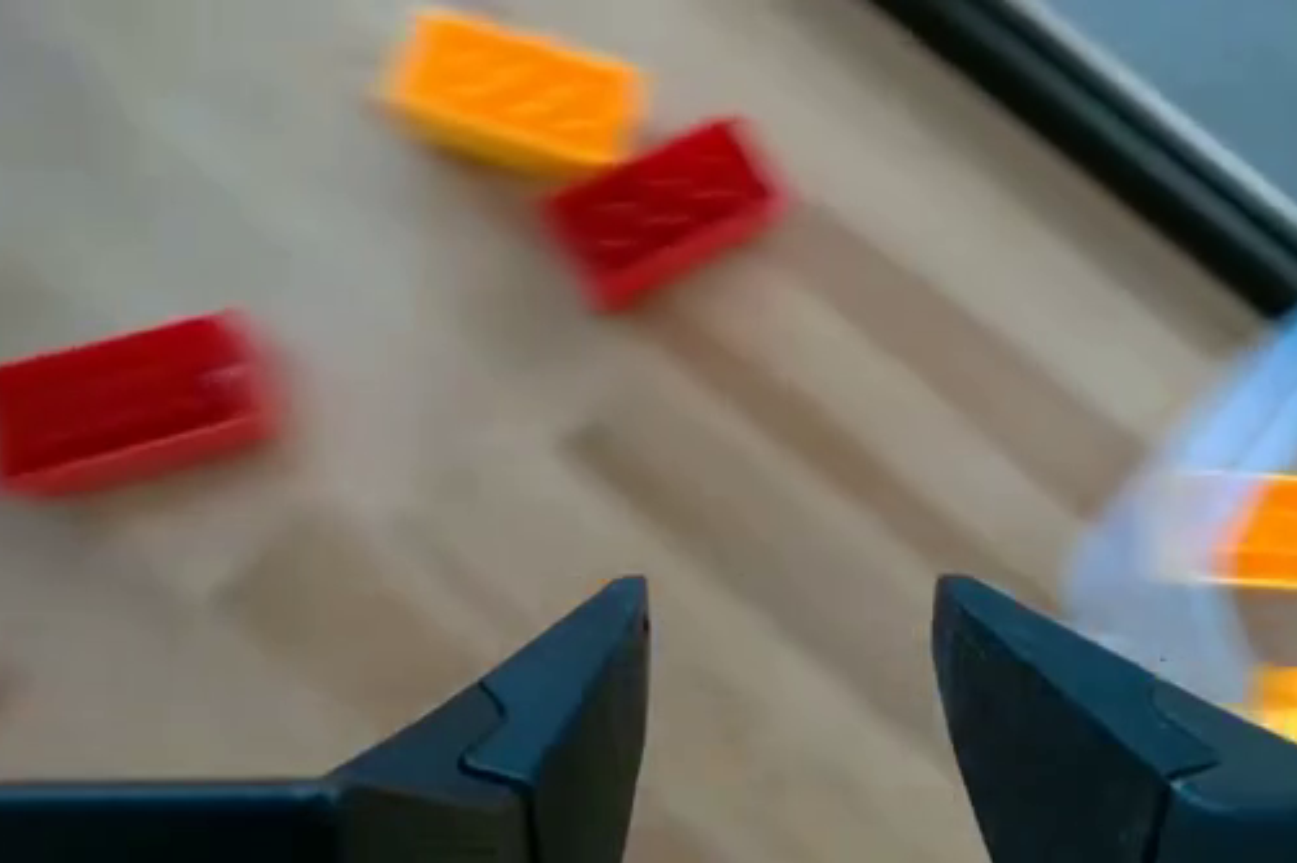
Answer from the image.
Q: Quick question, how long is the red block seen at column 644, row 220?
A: about 6.0 cm
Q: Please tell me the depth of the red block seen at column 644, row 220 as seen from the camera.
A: about 23.9 cm
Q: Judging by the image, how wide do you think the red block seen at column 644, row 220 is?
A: about 3.4 cm
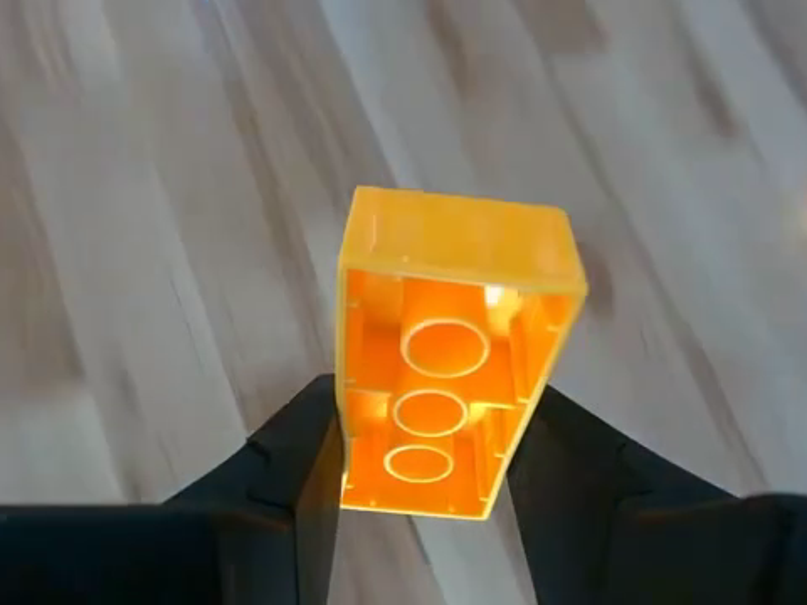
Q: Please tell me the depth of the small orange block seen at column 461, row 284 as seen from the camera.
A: about 7.6 cm
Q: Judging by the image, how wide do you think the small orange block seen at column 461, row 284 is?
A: about 3.0 cm
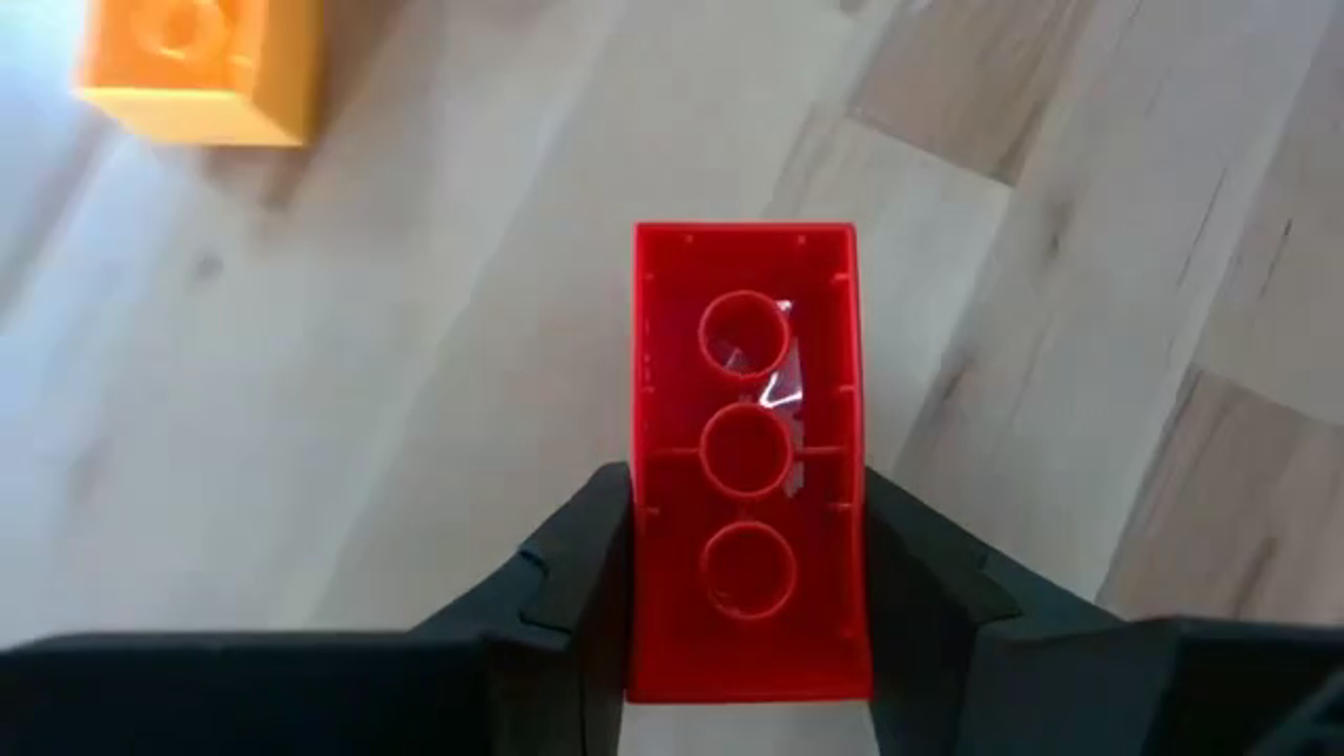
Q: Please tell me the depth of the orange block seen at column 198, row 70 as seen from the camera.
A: about 12.3 cm
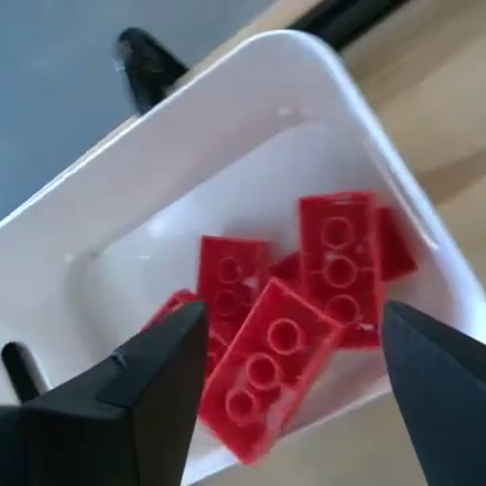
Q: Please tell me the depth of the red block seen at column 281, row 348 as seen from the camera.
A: about 16.3 cm
